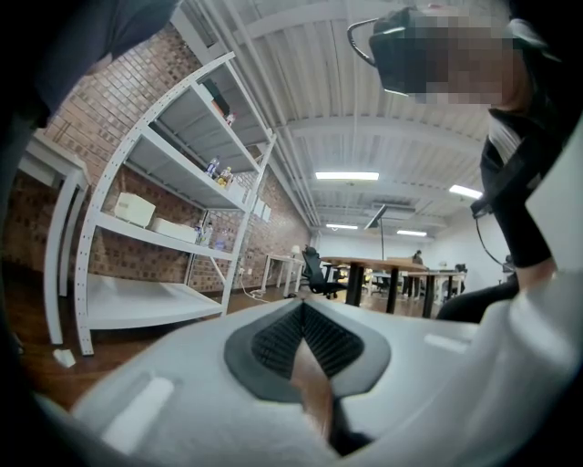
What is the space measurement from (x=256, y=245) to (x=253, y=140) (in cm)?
166.3

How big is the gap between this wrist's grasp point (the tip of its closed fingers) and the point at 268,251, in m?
2.769

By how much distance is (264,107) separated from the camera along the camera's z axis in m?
1.608

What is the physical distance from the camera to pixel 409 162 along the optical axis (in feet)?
7.173

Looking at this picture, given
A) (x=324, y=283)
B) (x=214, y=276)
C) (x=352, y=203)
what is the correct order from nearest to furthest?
(x=214, y=276)
(x=324, y=283)
(x=352, y=203)

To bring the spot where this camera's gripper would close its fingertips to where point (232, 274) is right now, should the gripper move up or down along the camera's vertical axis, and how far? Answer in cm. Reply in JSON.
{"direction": "down", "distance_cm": 28.0}

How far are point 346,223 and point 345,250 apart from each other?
0.961 m

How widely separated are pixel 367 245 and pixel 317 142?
12.331ft

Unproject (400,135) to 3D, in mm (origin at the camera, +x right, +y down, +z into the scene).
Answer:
(1638, -1483, 1501)

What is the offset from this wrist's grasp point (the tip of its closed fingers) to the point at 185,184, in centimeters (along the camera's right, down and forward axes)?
(-81.4, -41.9, 74.3)

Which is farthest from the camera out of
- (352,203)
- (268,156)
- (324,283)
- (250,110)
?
(352,203)

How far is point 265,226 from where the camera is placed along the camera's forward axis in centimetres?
262.6

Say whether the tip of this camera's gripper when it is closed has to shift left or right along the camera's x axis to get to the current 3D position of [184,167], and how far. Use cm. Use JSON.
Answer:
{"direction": "left", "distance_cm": 56.9}

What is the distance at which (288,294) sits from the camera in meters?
2.621

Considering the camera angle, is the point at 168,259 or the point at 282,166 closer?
the point at 168,259

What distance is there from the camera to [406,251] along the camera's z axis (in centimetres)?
438.8

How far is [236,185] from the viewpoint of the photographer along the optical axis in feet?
5.783

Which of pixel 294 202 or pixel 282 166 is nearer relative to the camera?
pixel 282 166

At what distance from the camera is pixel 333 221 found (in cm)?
497.9

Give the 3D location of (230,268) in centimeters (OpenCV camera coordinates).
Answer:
(-49.1, 28.5, 102.9)

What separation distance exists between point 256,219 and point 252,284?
1.163 m

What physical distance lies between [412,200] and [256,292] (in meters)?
4.709

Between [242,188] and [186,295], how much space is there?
1.547 metres

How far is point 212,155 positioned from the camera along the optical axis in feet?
3.634

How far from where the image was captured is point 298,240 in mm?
4587

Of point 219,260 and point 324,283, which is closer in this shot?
point 219,260

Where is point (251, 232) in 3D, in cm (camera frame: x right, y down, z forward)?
(-67.4, -1.6, 223.8)
